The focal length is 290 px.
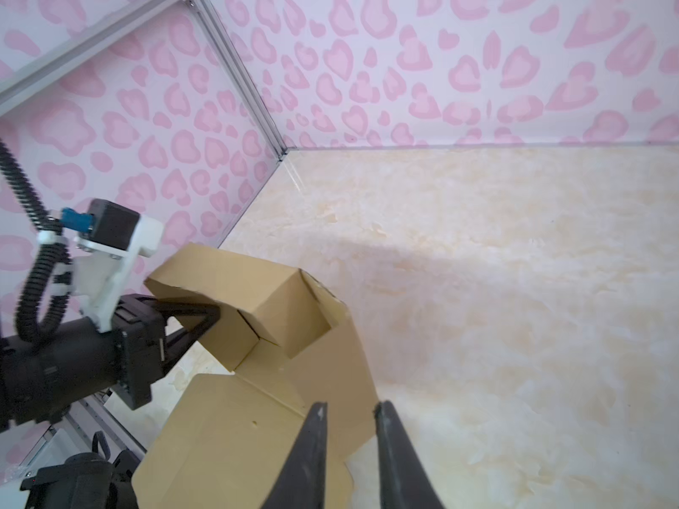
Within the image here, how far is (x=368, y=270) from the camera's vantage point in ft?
1.673

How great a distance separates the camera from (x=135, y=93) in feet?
1.971

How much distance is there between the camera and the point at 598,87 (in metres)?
0.450

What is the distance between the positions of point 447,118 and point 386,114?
0.455ft

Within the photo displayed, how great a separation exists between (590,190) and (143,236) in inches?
23.74

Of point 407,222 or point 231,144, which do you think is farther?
point 231,144

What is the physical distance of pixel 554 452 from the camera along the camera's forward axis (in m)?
0.291

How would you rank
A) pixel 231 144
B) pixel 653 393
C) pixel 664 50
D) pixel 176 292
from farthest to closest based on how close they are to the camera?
1. pixel 231 144
2. pixel 664 50
3. pixel 653 393
4. pixel 176 292

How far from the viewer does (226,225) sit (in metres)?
0.820

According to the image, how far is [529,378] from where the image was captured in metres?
0.334

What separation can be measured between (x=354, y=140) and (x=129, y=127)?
501 mm

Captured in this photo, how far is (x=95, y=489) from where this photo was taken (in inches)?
13.01

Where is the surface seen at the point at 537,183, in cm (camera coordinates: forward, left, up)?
(48.5, -34.6, 11.6)

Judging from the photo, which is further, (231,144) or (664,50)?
(231,144)

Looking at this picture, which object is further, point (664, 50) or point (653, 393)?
point (664, 50)

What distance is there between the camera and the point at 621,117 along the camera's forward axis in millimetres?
464

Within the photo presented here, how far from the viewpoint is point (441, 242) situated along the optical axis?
0.488m

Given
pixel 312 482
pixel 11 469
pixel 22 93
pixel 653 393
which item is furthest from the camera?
pixel 11 469

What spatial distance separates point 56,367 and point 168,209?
22.06 inches

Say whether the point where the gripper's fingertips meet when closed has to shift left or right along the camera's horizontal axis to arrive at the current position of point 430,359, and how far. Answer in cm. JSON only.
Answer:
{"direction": "right", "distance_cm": 12.3}

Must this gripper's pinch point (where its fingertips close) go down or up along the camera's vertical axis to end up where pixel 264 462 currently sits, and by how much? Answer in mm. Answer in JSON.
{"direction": "down", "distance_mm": 137}

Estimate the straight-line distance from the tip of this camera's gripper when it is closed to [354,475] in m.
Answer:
0.321

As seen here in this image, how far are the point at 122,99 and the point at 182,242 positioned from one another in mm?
302

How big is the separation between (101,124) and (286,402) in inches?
24.13

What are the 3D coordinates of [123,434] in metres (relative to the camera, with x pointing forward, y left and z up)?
(0.498, 0.367, -0.288)

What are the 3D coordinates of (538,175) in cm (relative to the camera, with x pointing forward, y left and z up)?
(49.2, -35.3, 13.0)

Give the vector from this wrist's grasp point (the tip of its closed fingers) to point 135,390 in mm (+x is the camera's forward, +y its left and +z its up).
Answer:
(128, 157, -46)
